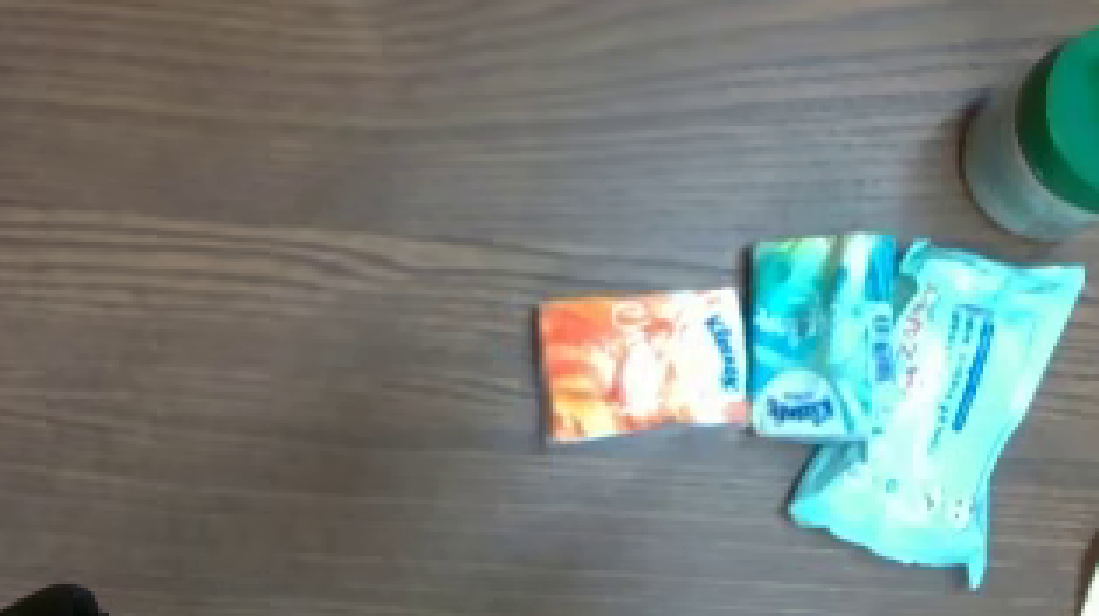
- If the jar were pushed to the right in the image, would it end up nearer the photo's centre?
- no
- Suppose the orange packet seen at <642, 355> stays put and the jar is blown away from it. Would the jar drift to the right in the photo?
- yes
